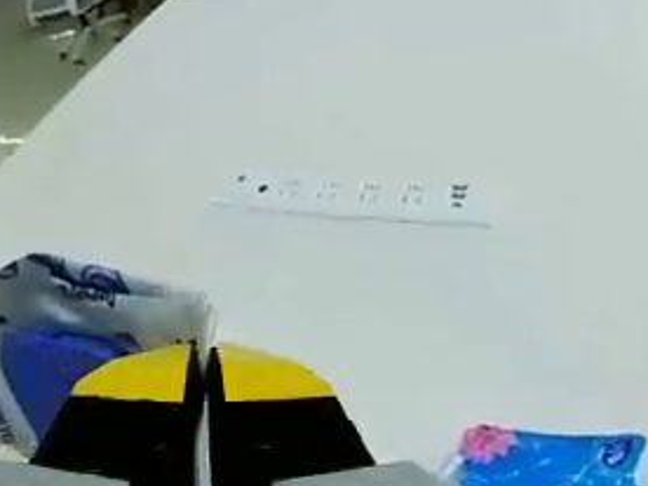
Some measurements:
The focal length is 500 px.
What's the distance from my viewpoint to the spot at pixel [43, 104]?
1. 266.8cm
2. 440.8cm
1
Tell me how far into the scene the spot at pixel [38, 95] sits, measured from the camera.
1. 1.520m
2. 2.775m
2
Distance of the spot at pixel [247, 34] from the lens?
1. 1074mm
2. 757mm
2
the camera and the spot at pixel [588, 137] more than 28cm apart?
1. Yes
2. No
1
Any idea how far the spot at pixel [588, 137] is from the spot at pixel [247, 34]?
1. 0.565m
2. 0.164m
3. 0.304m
1
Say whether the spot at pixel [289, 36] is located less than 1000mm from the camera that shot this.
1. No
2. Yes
2
